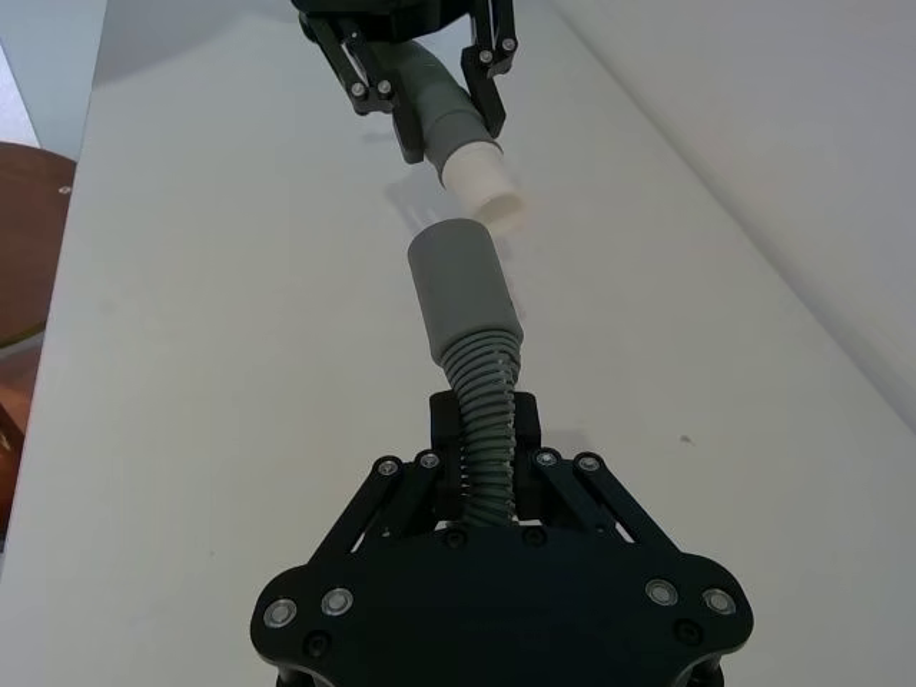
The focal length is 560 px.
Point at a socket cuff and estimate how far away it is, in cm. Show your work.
Position in the image: (455, 291)
Edge pixels: (419, 301), (503, 276)
Apparent span = sqrt((503 - 419)^2 + (301 - 276)^2) = 88 px
Real span ≈ 2.7 cm
Depth = focal length * real span / apparent span = 560 * 2.7 / 88 = 17.2 cm
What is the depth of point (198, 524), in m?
0.249
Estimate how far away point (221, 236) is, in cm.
36.1
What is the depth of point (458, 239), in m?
0.178
